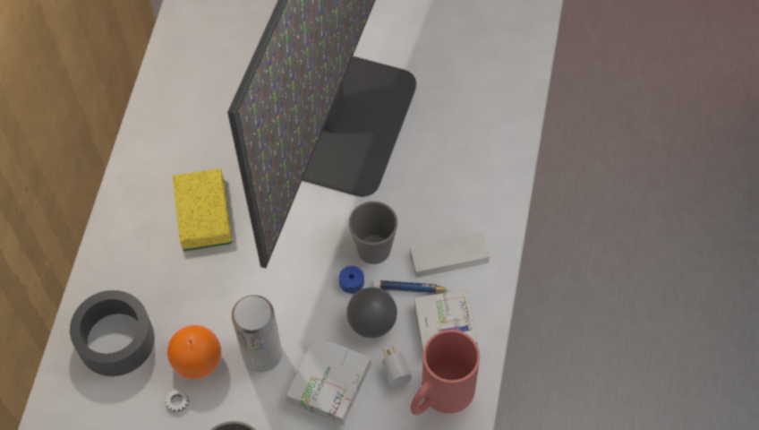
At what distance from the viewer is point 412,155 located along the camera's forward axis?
6.145ft

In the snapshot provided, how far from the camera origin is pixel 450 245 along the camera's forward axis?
178.3cm

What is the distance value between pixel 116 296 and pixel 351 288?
1.011ft

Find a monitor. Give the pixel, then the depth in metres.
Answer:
[300, 108], 1.618 metres

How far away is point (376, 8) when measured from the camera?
199.5 cm

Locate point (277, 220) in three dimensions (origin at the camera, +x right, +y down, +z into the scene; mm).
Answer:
(-129, 7, 1661)

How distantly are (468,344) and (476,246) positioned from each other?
7.39 inches

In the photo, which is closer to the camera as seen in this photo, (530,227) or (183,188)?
(183,188)

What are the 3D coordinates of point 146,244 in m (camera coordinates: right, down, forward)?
(-0.321, 0.040, 1.812)

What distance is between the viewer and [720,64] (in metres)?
2.711

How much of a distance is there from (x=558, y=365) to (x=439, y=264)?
0.713 m

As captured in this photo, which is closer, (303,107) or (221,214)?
(303,107)

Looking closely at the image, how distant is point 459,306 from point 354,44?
1.287ft

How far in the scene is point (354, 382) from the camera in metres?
1.684

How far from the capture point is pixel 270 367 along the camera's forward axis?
5.616 ft

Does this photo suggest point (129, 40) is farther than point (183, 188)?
Yes

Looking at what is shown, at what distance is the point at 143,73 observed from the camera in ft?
6.381

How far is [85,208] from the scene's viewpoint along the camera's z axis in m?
2.381

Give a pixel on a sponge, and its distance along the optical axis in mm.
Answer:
(201, 210), 1800 mm
